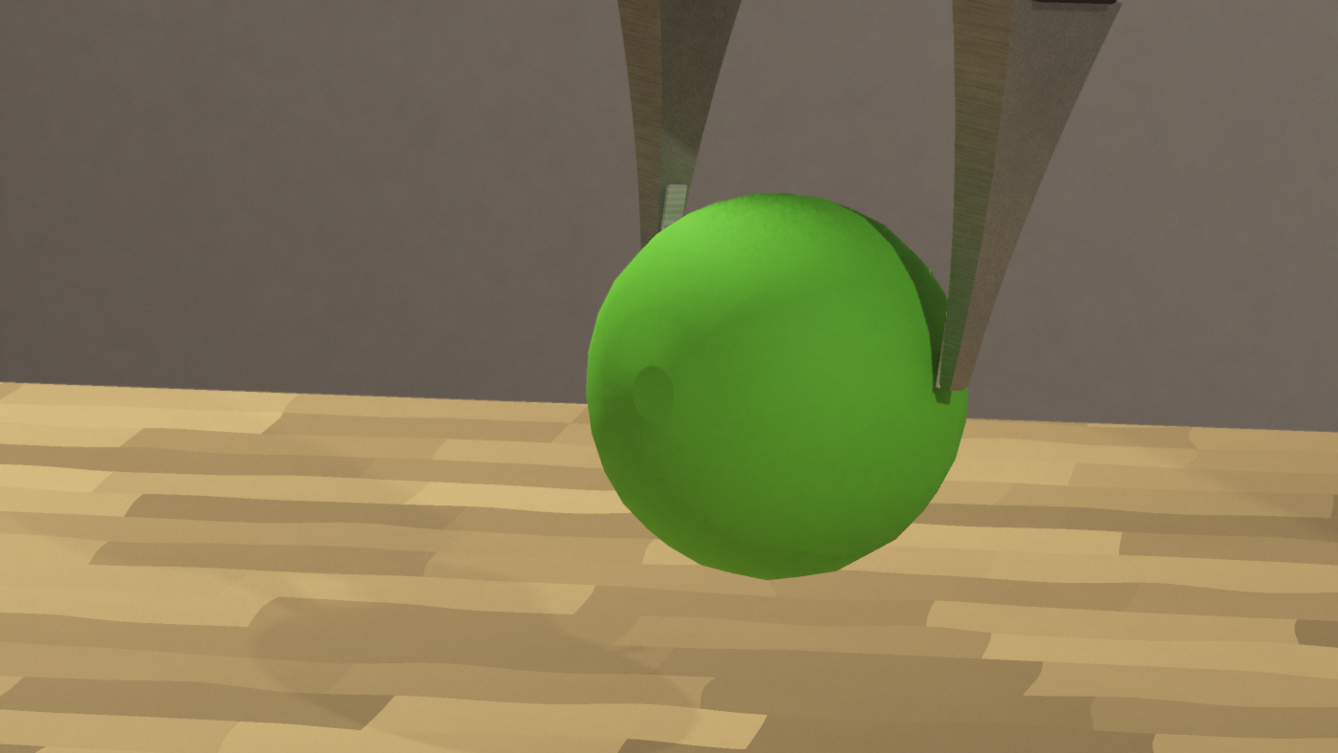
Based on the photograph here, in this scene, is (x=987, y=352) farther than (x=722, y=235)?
Yes

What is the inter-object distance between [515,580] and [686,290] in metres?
0.255

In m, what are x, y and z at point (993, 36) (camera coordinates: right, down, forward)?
(0.061, -0.064, 0.855)

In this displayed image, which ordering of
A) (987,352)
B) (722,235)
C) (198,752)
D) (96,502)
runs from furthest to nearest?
(987,352), (96,502), (198,752), (722,235)

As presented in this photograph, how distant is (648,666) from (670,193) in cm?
15.6

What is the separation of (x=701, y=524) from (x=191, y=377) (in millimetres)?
3121

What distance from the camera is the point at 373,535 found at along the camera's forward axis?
3.842ft

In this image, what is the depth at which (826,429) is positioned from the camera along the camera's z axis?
0.873 meters

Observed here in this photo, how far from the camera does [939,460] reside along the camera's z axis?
2.932 ft

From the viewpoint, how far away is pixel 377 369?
3894mm

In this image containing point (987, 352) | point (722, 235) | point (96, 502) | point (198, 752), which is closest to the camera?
point (722, 235)

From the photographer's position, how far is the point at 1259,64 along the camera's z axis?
3.498 metres

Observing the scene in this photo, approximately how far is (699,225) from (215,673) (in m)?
0.207

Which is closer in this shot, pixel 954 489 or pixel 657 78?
pixel 657 78

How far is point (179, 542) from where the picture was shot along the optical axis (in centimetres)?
116.3

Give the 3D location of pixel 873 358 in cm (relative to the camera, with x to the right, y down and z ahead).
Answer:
(3.9, -0.3, 87.6)

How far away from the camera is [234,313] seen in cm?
394.8

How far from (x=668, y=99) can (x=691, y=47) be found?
0.039ft

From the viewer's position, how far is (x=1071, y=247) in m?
3.594

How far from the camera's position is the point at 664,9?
919mm

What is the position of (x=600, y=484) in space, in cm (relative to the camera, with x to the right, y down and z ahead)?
(-1.8, 2.9, 122.8)

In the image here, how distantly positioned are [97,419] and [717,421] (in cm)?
46.6
